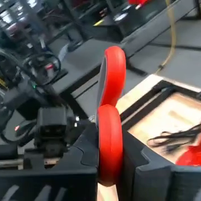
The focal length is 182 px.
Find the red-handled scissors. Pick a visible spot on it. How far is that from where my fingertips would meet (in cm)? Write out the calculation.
Where the fingertips would meet: pixel (106, 131), depth: about 10.9 cm
Red-handled scissors: pixel (109, 119), depth: about 9.1 cm
Ahead = object depth - fingertip depth = 9.1 - 10.9 = -1.8 cm
Right of the fingertips: about 0.0 cm
Down from the fingertips: about -0.9 cm
Total distance = sqrt(ahead^2 + right^2 + down^2) = sqrt((-1.8)^2 + 0.0^2 + (-0.9)^2) = 2.0 cm
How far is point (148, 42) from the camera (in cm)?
312.6
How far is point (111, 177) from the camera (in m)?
0.08
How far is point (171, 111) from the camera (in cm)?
59.6
